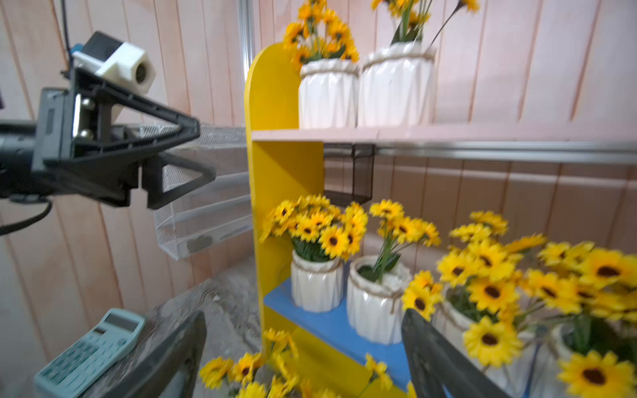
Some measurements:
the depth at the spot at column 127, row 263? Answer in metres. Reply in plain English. Seen from the camera, the spot at column 127, row 263 lies at a depth of 0.571 m.
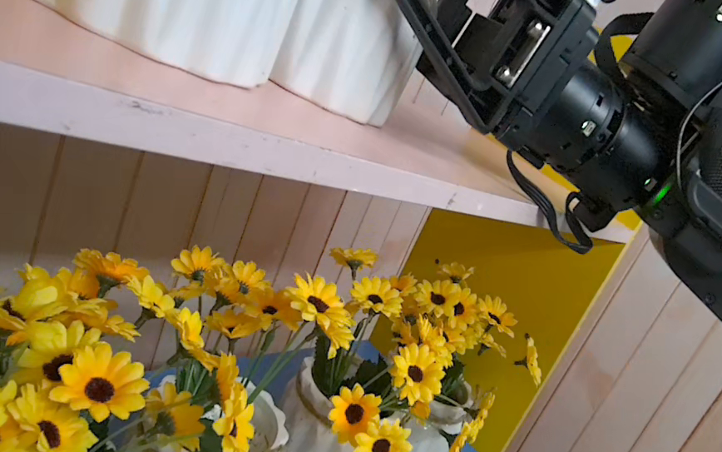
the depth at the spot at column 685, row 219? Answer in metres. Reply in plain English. Seen from the camera, the spot at column 685, row 219 lies at a depth of 0.284 m.
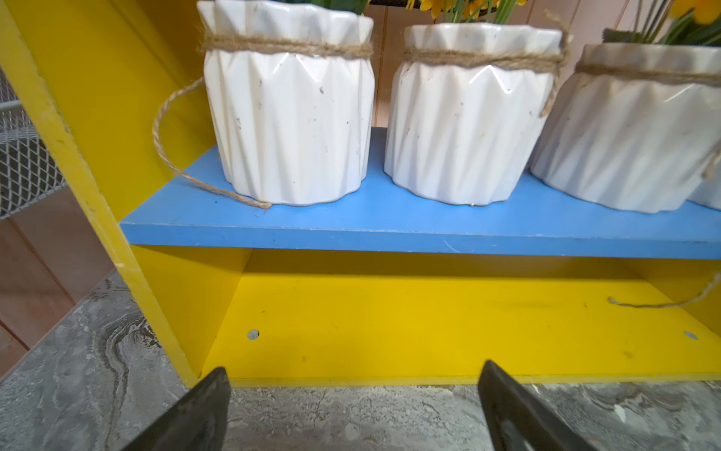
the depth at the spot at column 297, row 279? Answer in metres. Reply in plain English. Seen from the camera, the spot at column 297, row 279 lies at a depth of 0.276 m.
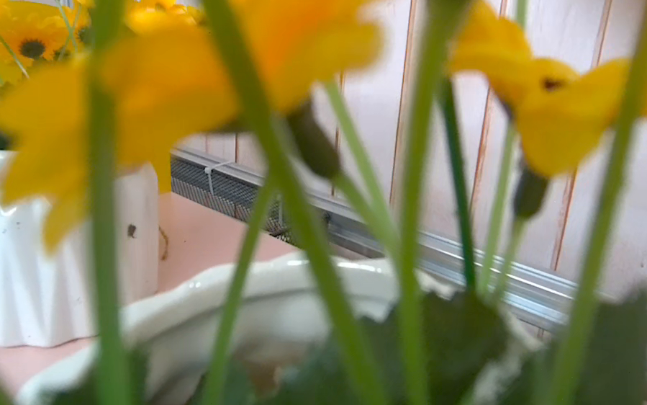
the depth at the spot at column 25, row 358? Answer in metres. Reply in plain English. Seen from the camera, the spot at column 25, row 358 lies at a depth of 0.208 m.
